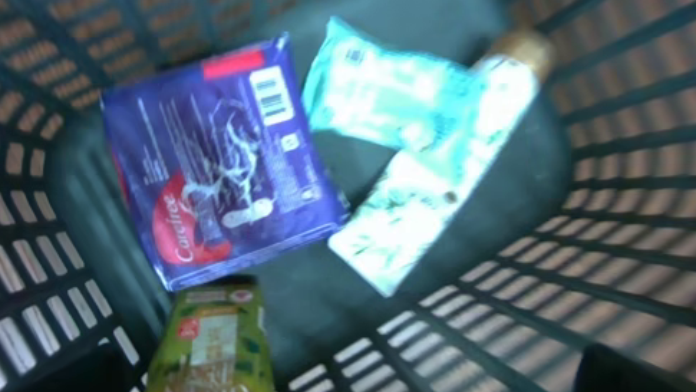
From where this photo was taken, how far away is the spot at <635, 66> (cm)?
29.5 centimetres
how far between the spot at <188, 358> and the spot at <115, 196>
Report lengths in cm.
13.1 centimetres
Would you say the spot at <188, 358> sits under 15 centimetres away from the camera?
Nope
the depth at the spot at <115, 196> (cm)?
32.1 centimetres
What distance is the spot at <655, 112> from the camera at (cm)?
29.6 centimetres
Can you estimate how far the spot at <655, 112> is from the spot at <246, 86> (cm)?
25.7 centimetres
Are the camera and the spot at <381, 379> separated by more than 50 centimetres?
Nope
